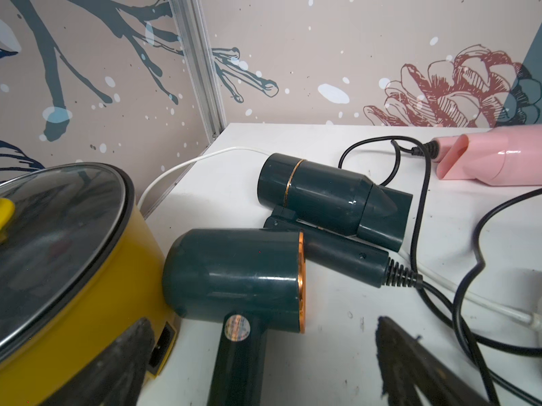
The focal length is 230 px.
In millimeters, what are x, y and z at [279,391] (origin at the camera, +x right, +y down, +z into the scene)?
(6, 128, 169)

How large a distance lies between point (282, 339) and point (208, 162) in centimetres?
30.5

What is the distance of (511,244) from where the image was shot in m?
0.238

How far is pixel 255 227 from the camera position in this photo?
0.286 metres

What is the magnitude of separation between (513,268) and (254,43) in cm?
48.3

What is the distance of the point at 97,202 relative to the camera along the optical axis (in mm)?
144

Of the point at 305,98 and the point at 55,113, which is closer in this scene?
the point at 55,113

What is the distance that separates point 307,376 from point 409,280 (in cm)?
11.2

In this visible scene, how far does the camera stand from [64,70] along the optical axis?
259 millimetres

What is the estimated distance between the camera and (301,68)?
1.463ft

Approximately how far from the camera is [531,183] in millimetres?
276

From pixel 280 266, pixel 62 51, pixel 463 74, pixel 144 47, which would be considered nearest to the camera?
pixel 280 266

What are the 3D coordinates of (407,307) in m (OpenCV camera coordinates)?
(0.117, 0.084, 0.203)

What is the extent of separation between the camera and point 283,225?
0.242 meters

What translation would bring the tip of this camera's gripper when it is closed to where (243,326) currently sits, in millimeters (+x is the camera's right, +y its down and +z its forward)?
(-15, 31, 61)

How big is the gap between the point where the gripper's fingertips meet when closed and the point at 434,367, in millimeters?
58

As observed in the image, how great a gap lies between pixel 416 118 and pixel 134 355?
52.9 centimetres

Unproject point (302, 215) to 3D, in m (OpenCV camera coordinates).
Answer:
(0.034, 0.012, 0.252)

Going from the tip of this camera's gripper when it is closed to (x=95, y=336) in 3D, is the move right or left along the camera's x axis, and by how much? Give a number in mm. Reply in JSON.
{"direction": "left", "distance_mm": 91}

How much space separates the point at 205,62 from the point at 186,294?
1.490 ft

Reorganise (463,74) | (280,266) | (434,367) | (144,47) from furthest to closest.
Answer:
(463,74) → (144,47) → (280,266) → (434,367)

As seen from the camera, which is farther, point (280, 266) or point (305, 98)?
point (305, 98)

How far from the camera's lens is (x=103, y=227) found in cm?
12.8

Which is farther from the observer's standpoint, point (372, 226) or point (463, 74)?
point (463, 74)

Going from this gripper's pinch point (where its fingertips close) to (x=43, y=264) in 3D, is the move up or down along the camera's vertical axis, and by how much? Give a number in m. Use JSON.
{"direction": "up", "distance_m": 0.020}

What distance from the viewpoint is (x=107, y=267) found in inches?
4.73

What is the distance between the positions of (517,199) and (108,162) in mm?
500
